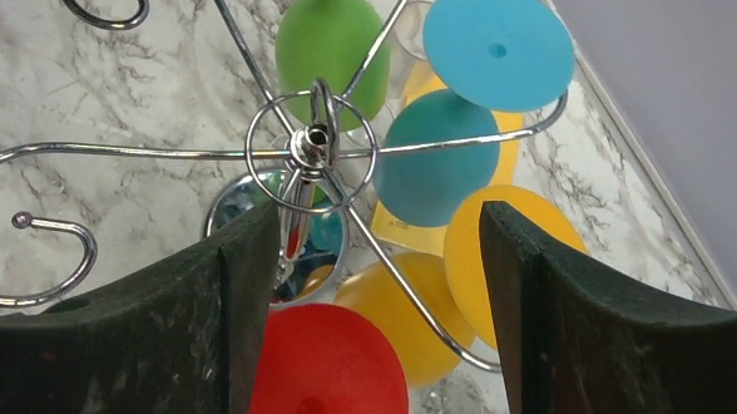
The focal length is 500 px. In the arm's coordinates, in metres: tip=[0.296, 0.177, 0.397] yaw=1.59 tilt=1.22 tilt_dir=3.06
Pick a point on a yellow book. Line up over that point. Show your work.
Yellow book: pixel (391, 230)
Going straight down, the gripper lands at: (288, 283)
Gap right in the picture ≈ 0.104 m
Gap up in the picture ≈ 0.056 m
Picture right, in the arm's axes = (cos(yaw), sin(yaw)) = (cos(1.59), sin(1.59)) = (-0.019, 1.000)
Picture up, in the arm's axes = (-sin(yaw), cos(yaw)) = (-1.000, -0.019)
Move = gap right × picture right + gap up × picture up = 0.104 × (-0.019, 1.000) + 0.056 × (-1.000, -0.019) = (-0.058, 0.103) m
Goal = tip + move = (0.296, 0.177) + (-0.058, 0.103) = (0.238, 0.280) m
Length of the move = √((-0.058)² + 0.103²) = 0.118 m
Lined up before moving (within 0.02 m)? 0.118 ≥ 0.02, so no
